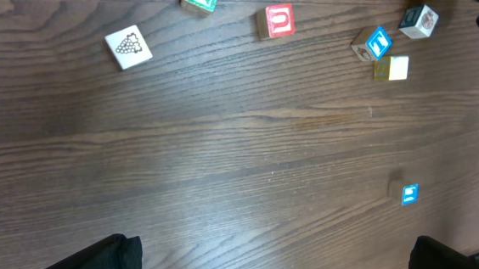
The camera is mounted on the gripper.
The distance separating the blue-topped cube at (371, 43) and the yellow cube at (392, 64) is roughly 4.5 centimeters.
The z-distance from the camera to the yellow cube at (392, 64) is 35.7 centimeters.
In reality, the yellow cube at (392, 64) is 3.0 centimeters wide.
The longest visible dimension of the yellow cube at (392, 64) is 4.3 centimeters.
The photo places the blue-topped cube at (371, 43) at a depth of 33.8 centimeters.
